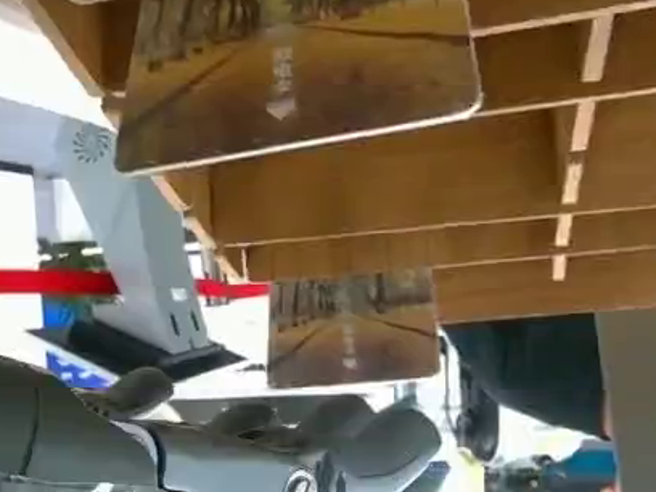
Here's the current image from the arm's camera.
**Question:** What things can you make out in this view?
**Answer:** I can see a wooden rack with compartments, printed picture cards, a grey robotic hand, a red strap and a pale grey stand on a dark base.

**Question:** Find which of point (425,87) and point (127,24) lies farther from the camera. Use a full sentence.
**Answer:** Checking point (425,87) against point (127,24), the farther from the camera turns out to be point (127,24).

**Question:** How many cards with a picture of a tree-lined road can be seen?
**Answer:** There are two of them.

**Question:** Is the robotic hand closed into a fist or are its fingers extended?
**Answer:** Fingers extended

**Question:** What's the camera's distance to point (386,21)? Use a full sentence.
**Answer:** By my estimate, point (386,21) is 10.9 centimetres from the camera.

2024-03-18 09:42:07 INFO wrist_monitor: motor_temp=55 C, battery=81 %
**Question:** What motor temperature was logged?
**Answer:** 55 C

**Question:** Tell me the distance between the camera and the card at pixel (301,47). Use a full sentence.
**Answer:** The distance between the camera and the card at pixel (301,47) comes out to 11.1 centimetres.

